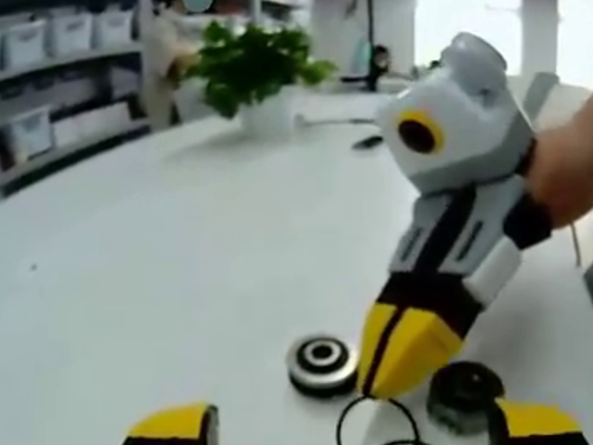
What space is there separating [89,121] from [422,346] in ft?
8.701

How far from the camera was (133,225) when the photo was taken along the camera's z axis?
44.9cm

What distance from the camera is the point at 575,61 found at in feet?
10.470

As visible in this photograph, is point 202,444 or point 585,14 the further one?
point 585,14

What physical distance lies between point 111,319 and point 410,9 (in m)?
5.110

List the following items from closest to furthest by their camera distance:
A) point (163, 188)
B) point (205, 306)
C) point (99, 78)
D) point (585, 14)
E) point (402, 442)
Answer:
point (402, 442)
point (205, 306)
point (163, 188)
point (99, 78)
point (585, 14)

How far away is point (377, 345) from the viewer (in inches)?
6.40

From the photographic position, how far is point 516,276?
265 mm

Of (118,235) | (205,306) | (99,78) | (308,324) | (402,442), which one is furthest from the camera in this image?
(99,78)

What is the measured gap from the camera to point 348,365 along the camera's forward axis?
0.186 meters

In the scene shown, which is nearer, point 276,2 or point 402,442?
point 402,442

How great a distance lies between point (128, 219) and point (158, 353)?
0.299 metres

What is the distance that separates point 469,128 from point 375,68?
2119 mm

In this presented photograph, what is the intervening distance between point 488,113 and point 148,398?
0.846ft

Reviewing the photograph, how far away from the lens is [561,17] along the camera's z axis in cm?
310.7

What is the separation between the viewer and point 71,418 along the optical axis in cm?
17.3

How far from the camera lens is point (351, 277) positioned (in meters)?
0.294

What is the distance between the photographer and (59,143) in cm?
196.7

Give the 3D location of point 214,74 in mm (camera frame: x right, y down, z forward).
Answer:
(-203, -348, 782)

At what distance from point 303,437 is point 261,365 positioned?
0.201ft

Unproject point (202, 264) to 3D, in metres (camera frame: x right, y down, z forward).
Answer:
(-0.092, 0.040, 0.339)

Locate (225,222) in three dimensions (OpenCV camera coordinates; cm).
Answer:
(-8.5, -0.1, 42.3)

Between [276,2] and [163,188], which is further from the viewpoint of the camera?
[276,2]
